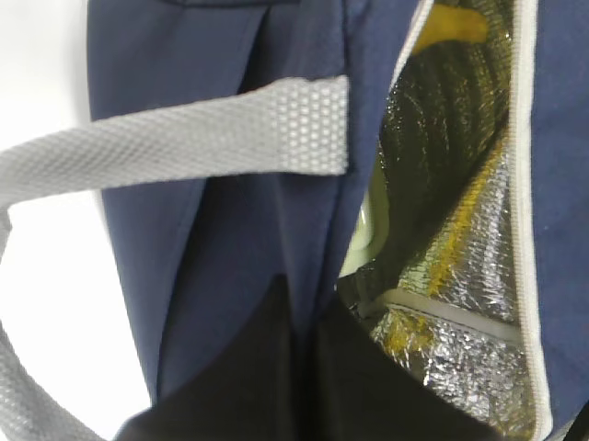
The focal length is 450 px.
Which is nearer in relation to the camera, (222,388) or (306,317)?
(222,388)

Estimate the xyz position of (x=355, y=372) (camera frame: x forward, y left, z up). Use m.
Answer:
(0.074, -0.010, -0.027)

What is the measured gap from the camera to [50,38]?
24.4 centimetres

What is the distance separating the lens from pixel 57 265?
0.849ft

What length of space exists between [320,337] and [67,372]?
23.8 centimetres

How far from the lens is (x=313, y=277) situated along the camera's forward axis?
10.6cm

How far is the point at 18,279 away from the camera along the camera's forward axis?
25.3 cm

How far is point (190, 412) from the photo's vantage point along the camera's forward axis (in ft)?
0.196

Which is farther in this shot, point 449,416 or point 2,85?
point 2,85

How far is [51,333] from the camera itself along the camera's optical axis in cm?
26.2

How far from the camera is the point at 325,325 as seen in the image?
0.298 ft

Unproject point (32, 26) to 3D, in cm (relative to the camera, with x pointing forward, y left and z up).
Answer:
(24.1, 13.8, 9.5)

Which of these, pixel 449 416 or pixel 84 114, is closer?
pixel 449 416

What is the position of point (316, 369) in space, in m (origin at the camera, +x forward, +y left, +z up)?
(0.086, -0.004, -0.031)

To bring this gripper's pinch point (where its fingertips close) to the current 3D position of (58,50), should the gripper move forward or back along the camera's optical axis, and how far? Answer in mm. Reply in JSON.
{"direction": "forward", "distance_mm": 126}

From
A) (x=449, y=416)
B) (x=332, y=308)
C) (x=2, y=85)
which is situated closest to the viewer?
(x=449, y=416)

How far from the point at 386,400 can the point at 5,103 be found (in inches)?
10.06

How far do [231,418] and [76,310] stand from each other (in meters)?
0.240

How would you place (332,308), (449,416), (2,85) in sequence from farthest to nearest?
(2,85)
(332,308)
(449,416)

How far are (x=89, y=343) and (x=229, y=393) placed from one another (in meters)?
0.238

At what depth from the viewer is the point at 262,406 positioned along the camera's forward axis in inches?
2.44

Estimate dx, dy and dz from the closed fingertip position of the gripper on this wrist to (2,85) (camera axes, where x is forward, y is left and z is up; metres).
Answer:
(0.119, 0.156, 0.095)

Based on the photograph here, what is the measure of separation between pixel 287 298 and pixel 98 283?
0.658 ft

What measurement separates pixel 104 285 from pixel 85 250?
0.024m

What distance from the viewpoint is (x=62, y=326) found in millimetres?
263

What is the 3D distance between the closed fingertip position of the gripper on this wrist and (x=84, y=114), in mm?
196
